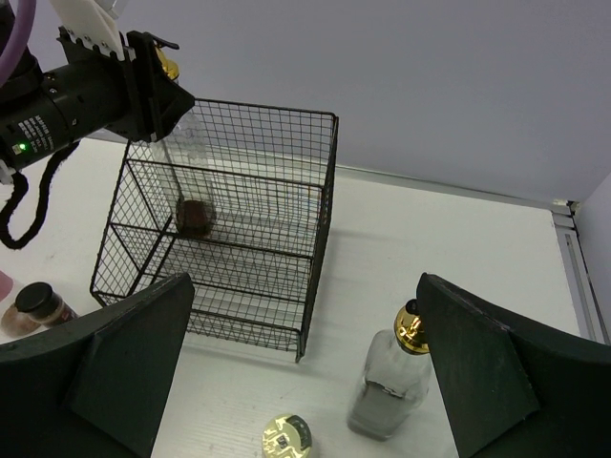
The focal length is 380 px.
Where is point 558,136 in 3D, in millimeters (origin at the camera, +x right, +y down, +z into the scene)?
(407, -143, 589)

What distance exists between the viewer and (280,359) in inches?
19.71

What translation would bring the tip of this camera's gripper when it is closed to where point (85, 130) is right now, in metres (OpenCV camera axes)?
(-0.184, -0.103, 0.167)

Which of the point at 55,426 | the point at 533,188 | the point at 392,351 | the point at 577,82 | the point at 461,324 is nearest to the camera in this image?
the point at 55,426

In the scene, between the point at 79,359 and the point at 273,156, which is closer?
the point at 79,359

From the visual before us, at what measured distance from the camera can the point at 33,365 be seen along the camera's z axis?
64 millimetres

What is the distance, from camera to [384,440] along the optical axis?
43.3 centimetres

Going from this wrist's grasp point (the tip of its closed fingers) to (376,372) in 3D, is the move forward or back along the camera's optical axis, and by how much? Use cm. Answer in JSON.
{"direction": "forward", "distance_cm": 15.8}

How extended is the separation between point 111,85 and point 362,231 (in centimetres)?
43.0

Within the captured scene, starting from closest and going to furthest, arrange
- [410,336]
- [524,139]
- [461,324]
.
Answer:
[461,324]
[410,336]
[524,139]

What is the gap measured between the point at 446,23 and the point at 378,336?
0.427m

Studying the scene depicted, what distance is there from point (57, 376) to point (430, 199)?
671 millimetres

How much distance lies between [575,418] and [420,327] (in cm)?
19.7

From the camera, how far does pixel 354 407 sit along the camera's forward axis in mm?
387

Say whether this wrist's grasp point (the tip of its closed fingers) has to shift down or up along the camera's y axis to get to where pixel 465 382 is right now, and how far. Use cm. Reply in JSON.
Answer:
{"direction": "down", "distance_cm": 2.2}

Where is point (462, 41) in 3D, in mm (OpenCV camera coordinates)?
(220, -256, 512)

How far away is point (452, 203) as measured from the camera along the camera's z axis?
67.1cm

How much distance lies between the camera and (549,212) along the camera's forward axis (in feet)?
2.153

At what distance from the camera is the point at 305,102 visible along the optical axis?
645 mm

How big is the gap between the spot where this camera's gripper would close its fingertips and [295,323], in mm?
396

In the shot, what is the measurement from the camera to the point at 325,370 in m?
0.492

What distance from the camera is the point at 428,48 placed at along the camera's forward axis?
0.529 meters

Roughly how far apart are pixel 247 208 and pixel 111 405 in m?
0.579

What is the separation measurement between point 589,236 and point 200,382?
669 mm

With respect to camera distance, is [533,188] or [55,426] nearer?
[55,426]

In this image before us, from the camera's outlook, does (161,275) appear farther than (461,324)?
Yes

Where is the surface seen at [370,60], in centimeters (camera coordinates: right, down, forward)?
(10.3, -25.1, 56.3)
